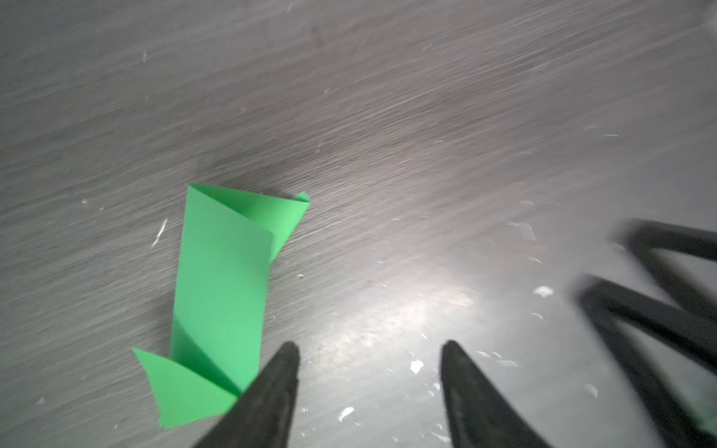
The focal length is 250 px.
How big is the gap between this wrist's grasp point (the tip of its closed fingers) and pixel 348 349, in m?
0.140

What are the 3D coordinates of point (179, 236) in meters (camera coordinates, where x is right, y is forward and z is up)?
(-0.149, 0.197, -0.016)

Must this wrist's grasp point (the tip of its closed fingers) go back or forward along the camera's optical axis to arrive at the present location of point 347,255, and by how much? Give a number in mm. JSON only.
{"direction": "forward", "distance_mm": 118}

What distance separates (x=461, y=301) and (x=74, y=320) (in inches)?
12.43

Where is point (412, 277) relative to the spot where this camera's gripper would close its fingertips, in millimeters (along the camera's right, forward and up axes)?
(40, 125, 0)

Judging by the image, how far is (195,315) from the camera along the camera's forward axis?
6.54 inches

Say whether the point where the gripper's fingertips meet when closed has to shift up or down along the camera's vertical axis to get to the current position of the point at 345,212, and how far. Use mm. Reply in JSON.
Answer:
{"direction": "up", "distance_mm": 53}

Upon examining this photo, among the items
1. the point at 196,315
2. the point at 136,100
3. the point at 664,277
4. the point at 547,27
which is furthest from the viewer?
the point at 547,27

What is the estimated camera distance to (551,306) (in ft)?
0.769

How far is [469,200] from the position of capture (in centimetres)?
21.8

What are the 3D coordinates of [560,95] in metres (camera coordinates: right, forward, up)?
(0.168, 0.218, 0.097)

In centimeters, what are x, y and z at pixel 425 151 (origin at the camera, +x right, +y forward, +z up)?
(4.9, 21.0, 5.0)

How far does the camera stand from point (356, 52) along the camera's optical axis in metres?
0.198

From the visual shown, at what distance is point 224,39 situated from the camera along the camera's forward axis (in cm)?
18.8

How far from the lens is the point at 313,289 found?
0.212m

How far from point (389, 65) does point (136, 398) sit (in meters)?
0.329

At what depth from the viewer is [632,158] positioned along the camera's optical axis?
0.229 metres

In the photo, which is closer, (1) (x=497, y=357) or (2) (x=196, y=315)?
(2) (x=196, y=315)

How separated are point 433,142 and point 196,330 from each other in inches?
8.53

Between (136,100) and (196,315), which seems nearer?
(196,315)

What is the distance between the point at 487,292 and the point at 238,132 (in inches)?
9.68

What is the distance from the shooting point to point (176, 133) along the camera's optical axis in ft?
0.625

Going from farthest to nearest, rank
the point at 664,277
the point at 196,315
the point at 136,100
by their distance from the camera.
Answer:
the point at 136,100
the point at 196,315
the point at 664,277

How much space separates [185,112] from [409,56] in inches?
7.03

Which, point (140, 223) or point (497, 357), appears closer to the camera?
point (140, 223)

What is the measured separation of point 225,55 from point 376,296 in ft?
0.706

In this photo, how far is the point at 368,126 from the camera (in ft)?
0.669
